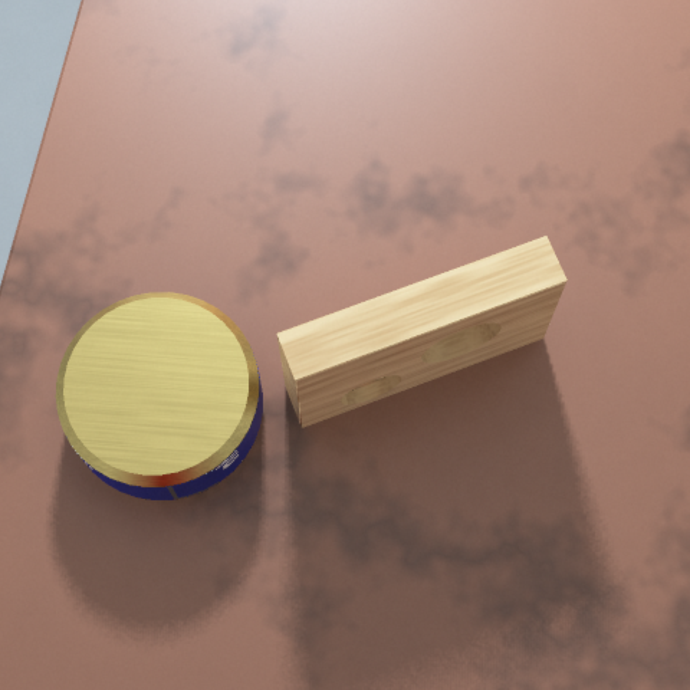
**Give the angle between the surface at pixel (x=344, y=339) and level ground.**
~0 deg

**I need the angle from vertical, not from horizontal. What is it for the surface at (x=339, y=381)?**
~0 deg

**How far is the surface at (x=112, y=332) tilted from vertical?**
~90 deg

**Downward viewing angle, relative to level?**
~72 deg

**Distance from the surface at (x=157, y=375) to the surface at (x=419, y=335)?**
~4.5 in

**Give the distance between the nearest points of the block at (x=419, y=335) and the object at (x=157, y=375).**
~0.4 in

